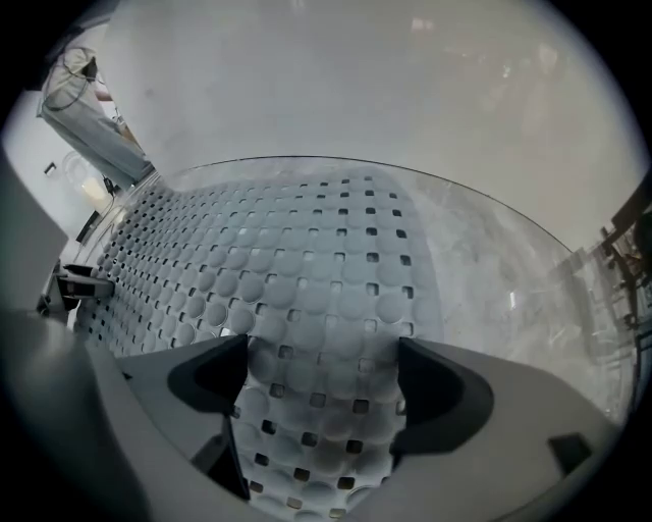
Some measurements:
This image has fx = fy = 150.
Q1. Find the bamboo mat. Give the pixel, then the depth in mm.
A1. The camera can't see the bamboo mat from here.

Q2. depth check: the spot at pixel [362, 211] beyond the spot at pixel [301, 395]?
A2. yes

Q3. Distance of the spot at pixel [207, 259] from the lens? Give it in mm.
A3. Its depth is about 120 mm.

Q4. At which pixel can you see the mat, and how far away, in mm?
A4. [305, 255], 115 mm

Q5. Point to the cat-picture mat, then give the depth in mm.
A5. The camera can't see the cat-picture mat from here.

